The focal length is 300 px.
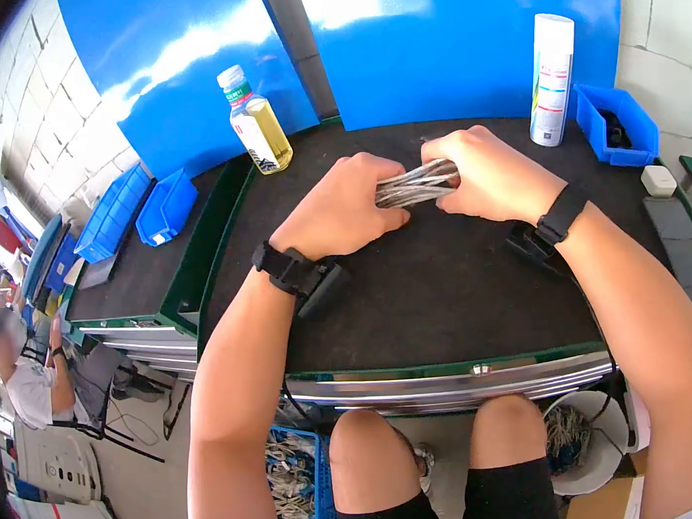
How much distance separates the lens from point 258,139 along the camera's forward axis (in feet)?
1.52

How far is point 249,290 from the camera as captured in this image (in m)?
0.26

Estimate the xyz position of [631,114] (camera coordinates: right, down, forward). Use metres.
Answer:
(0.408, -0.230, 0.259)

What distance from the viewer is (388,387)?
43.7 centimetres

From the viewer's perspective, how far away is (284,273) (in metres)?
0.25

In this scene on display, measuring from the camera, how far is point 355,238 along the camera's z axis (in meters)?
0.28

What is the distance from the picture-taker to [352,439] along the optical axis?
45.8 cm

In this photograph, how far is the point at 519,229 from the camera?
255mm

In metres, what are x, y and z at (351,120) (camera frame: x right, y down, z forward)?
(0.002, -0.243, 0.497)

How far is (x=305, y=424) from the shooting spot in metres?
0.92

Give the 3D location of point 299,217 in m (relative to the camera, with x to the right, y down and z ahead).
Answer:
(-0.043, -0.037, 0.269)

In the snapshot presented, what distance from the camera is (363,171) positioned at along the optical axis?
10.66 inches
